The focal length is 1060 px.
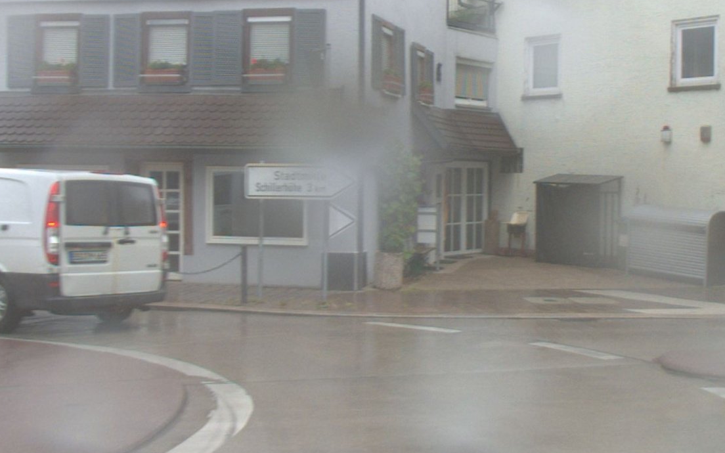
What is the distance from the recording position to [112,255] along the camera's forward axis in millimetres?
12523

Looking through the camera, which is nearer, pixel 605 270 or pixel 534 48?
pixel 605 270

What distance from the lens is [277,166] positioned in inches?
640

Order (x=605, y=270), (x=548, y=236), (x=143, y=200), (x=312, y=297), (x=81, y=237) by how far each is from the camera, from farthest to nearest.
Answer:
(x=548, y=236)
(x=605, y=270)
(x=312, y=297)
(x=143, y=200)
(x=81, y=237)

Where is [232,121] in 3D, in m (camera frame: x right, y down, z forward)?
(-1.94, -1.51, 16.16)

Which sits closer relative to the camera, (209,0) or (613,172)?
(209,0)

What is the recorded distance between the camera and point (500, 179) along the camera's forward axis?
25.3 metres

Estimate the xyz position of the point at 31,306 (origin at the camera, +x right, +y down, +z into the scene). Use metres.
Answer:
(-3.70, 0.85, 12.43)

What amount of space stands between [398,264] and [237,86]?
3981 mm

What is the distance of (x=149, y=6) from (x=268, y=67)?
2512 mm

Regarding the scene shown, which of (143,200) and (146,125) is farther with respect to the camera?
(146,125)

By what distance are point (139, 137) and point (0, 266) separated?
5650mm

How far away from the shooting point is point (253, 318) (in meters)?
18.3

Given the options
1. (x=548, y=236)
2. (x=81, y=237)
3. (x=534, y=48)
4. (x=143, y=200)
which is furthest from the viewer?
(x=534, y=48)

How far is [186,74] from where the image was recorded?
60.5 ft

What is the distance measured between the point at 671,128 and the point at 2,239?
535 inches

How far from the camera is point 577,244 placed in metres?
22.2

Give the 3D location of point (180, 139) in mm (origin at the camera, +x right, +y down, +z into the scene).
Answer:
(-2701, -1244, 16116)

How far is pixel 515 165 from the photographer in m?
25.0

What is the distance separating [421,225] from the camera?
21.1m

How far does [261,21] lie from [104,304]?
710 cm

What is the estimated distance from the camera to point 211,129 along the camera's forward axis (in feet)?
53.2

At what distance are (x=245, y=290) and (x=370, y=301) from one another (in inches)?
73.9
